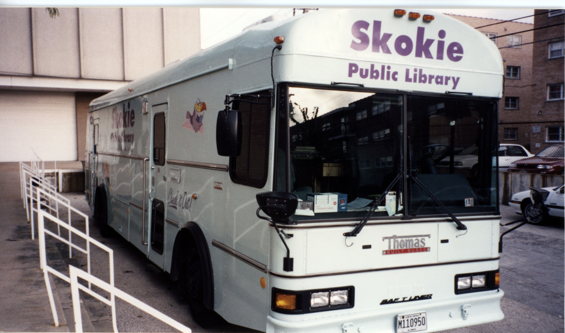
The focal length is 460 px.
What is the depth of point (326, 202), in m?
3.318
